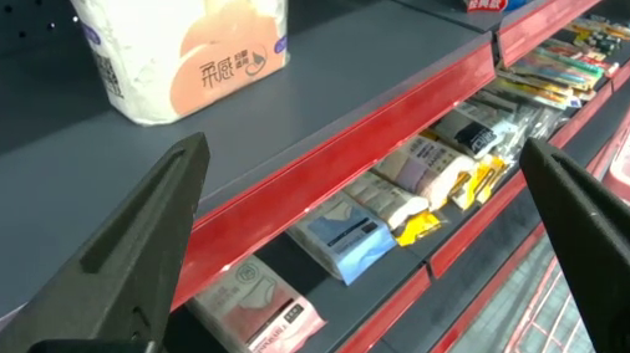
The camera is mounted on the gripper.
Prompt: How far off is the spot at 245,126 from whoever took this picture?
Response: Its depth is about 32.3 centimeters.

Prompt: I want to know how far the spot at 547,56 is from the camera.
Response: Roughly 113.1 centimeters from the viewpoint.

Prompt: Do you think the spot at 471,236 or the spot at 262,10 is closer to the camera?
Response: The spot at 262,10 is closer to the camera.

Prompt: How distant is the spot at 547,56 from the spot at 526,35?
Response: approx 81.2 centimeters

Prompt: If I'm looking through this camera, how far away is the spot at 592,214?
Response: Somewhere near 9.4 centimeters.

Prompt: What distance separates the spot at 526,35 from the camera?
Response: The spot at 526,35 sits about 46.0 centimeters away.

